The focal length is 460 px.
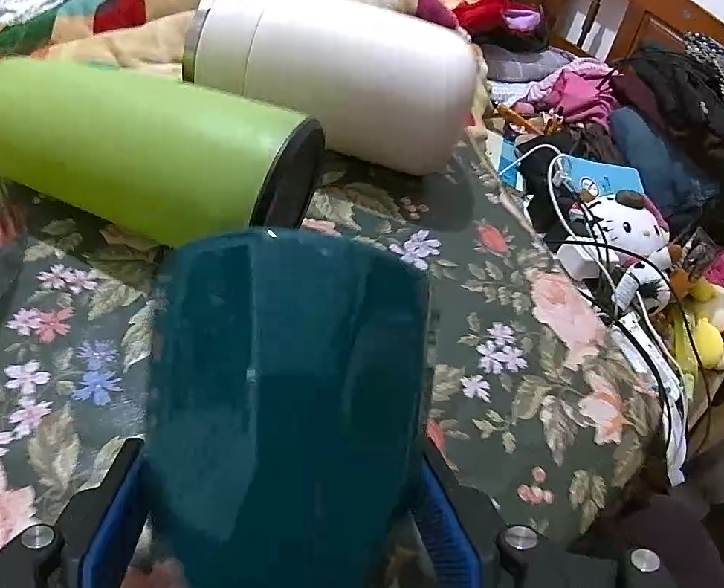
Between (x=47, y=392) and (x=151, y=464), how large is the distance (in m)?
0.071

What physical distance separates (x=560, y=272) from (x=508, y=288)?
0.046m

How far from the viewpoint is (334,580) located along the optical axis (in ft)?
0.260

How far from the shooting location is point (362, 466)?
0.080m

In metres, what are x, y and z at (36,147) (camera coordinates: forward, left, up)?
(0.139, 0.123, 0.061)

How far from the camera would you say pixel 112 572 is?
0.067 metres

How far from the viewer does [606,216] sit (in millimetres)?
568

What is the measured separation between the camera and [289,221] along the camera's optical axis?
173 mm

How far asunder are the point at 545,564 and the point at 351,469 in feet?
0.136

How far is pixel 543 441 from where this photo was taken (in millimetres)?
166

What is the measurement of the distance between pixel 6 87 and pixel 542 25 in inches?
46.56

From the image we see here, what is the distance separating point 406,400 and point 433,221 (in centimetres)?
15.8

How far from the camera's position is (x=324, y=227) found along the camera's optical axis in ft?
0.670

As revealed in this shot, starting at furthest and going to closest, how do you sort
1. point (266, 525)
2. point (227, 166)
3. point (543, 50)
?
point (543, 50)
point (227, 166)
point (266, 525)

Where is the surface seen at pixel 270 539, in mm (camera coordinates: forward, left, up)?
(75, 16, -45)

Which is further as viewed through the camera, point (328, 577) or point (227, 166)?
point (227, 166)

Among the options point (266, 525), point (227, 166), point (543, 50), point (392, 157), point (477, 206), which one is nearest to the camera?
point (266, 525)

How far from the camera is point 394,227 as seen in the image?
8.60 inches

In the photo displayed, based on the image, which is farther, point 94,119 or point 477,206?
point 477,206

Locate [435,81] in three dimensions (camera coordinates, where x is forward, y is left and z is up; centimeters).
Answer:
(19.1, -3.6, 9.6)

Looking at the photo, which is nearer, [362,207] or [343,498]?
[343,498]

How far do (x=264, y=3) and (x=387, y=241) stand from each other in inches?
5.07

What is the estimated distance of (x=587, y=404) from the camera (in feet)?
0.607
